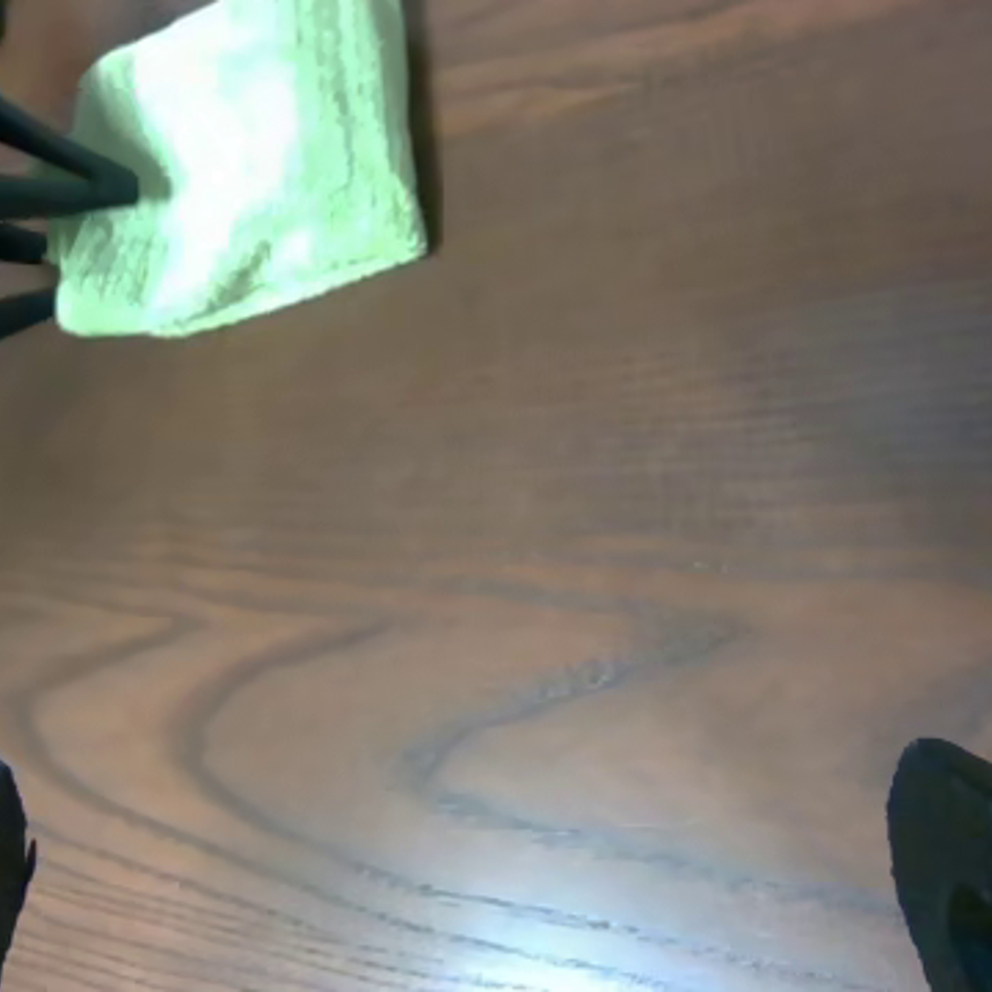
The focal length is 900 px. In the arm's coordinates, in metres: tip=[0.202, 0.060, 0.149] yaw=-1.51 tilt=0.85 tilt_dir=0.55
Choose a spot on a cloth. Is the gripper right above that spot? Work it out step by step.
Cloth: pixel (263, 152)
Spot straight below the gripper: (735, 790)
Gap right in the picture ≈ -0.141 m
Gap up in the picture ≈ 0.220 m
Picture right, in the arm's axes = (cos(yaw), sin(yaw)) = (cos(-1.51), sin(-1.51)) = (0.061, -0.998)
Picture up, in the arm's axes = (-sin(yaw), cos(yaw)) = (0.998, 0.061)
Move = gap right · picture right + gap up · picture up = -0.141 · (0.061, -0.998) + 0.220 · (0.998, 0.061) = (0.211, 0.154) m
Target = tip + move = (0.202, 0.060) + (0.211, 0.154) = (0.413, 0.214) m
Distance to move = √(0.211² + 0.154²) = 0.261 m
Lined up (within 0.02 m)? 0.261 ≥ 0.02, so no
